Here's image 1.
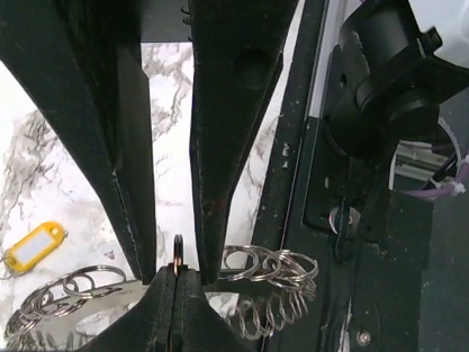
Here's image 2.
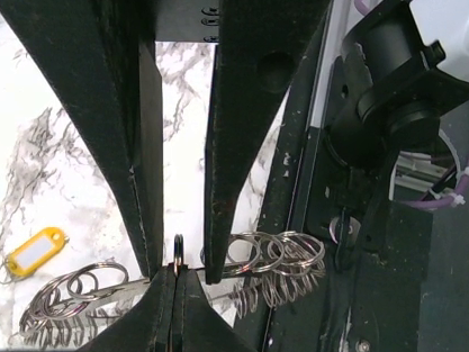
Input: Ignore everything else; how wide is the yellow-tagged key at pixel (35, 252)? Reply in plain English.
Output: Just about 2.4 centimeters.
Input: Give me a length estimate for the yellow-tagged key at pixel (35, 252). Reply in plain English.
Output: I'd guess 5.3 centimeters.
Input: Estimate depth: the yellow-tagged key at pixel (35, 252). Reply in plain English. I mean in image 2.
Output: It's about 34.7 centimeters away.
